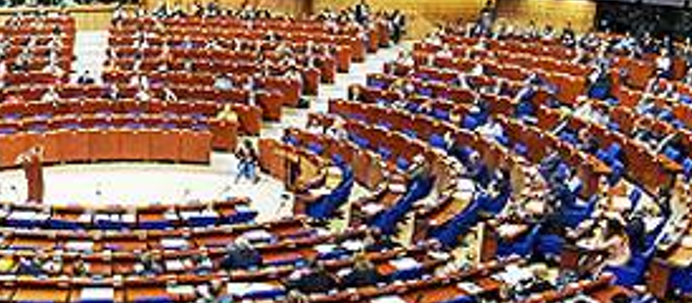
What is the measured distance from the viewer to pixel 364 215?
20988mm

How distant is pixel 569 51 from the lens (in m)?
38.1

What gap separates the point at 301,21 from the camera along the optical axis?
4280cm

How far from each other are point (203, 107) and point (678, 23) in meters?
24.3

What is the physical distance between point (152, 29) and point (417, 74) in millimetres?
12143

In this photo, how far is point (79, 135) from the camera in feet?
85.1

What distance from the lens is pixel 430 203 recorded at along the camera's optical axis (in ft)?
72.1

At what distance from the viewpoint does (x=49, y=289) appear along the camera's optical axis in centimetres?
1515

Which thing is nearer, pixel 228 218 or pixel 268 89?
pixel 228 218

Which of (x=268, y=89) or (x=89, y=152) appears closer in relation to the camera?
(x=89, y=152)

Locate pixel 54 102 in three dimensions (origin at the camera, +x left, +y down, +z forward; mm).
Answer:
(8633, -1472, 27723)

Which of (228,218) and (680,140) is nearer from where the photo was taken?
(228,218)

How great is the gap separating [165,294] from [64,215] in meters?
5.72

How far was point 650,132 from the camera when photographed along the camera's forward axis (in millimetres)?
26665

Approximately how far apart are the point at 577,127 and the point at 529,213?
815 cm

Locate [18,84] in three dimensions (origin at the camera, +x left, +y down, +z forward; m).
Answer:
(10.58, -2.19, 30.16)

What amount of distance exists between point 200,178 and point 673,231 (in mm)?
12066

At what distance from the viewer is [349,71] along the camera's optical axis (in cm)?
3821

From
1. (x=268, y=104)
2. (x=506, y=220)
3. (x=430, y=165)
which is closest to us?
(x=506, y=220)

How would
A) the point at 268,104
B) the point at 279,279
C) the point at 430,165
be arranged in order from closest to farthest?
the point at 279,279 → the point at 430,165 → the point at 268,104

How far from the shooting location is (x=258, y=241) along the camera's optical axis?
18.7 m

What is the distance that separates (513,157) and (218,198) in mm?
7385

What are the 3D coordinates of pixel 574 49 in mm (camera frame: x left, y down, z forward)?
(-8583, -3896, 38467)
